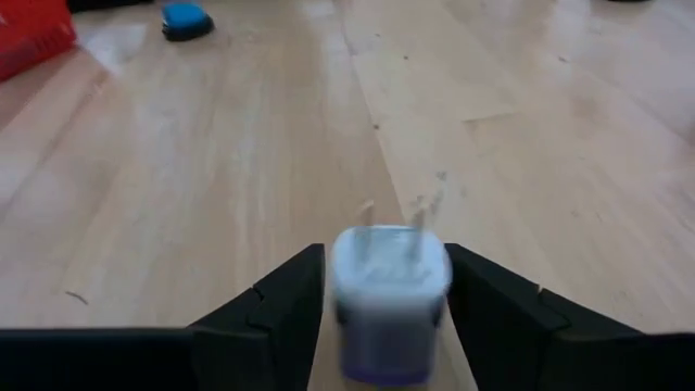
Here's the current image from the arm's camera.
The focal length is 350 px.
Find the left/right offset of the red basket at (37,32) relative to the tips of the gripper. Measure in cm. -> Left 27.0 centimeters
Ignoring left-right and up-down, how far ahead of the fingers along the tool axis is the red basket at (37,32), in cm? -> 22.4 centimeters
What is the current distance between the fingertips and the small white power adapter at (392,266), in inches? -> 0.8 inches
